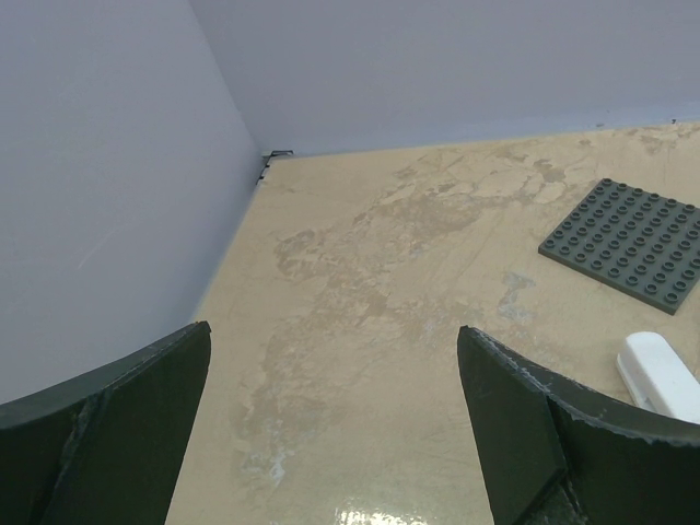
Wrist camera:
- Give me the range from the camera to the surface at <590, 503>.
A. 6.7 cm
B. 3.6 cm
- A. 6.7 cm
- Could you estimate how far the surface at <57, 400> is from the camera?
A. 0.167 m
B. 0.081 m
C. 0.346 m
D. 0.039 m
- B. 0.081 m
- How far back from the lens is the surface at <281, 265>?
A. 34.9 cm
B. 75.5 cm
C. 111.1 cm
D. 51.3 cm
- D. 51.3 cm
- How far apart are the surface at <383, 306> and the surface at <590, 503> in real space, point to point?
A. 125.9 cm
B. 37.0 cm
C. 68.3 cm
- B. 37.0 cm
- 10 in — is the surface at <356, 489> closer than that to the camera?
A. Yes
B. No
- B. No
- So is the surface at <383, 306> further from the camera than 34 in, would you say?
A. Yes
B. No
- B. No
